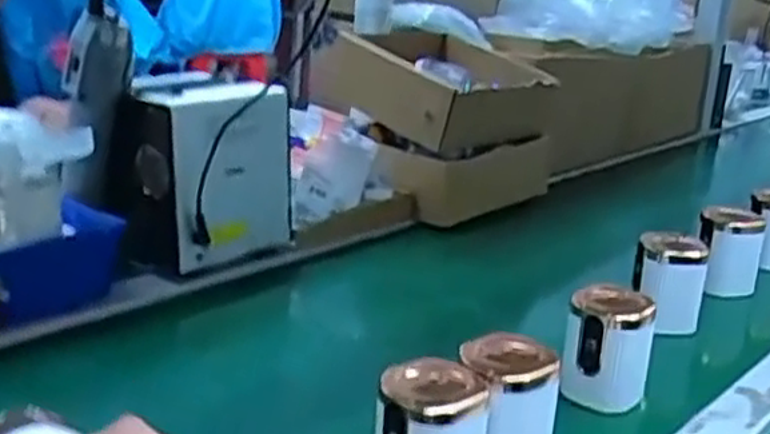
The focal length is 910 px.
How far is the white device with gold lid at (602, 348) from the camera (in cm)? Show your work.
Edge pixels: (607, 283), (607, 414)
Actual size ≈ 9.1 cm
Size in pixels = 414 - 283 = 131 px
Distance from the camera = focal length · actual size / size in pixels = 910 · 9.1 / 131 = 63.2 cm
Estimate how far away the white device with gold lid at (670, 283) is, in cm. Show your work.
Edge pixels: (671, 231), (671, 335)
Actual size ≈ 8.9 cm
Size in pixels = 335 - 231 = 104 px
Distance from the camera = focal length · actual size / size in pixels = 910 · 8.9 / 104 = 77.9 cm
